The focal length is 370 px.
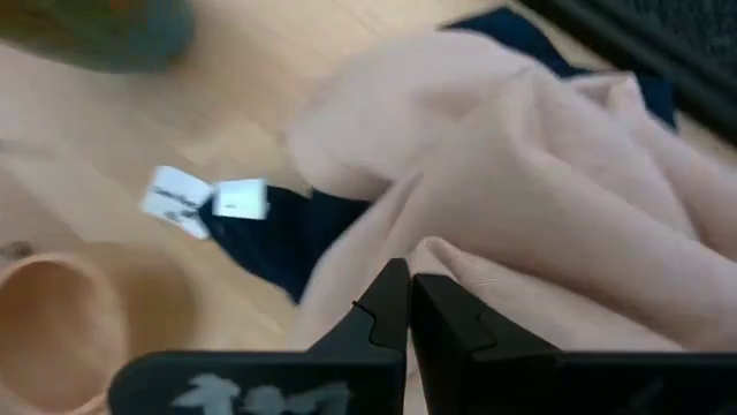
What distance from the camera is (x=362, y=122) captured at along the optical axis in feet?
0.590

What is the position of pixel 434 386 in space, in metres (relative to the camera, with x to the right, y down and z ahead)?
(0.014, 0.037, 0.078)

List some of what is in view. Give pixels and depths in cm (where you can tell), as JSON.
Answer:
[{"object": "navy cloth", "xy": [276, 235], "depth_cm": 21.3}, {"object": "pink cloth", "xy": [541, 173]}]

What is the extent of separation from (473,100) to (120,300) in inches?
7.83

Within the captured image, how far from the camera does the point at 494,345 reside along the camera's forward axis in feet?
0.192

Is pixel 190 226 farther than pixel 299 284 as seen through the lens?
Yes

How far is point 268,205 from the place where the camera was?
0.695 ft

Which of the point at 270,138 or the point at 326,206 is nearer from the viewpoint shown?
the point at 326,206

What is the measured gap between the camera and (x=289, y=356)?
3.5 cm

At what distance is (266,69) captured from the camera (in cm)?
24.6

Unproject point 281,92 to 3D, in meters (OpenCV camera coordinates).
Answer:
(-0.058, -0.077, 0.244)

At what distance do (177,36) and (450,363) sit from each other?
0.255 m

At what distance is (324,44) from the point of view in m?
0.240

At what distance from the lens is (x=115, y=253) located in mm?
212

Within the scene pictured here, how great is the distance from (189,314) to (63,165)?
0.143 metres

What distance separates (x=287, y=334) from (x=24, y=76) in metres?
0.270

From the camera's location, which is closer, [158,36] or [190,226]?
[158,36]

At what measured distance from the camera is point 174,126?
0.254 metres
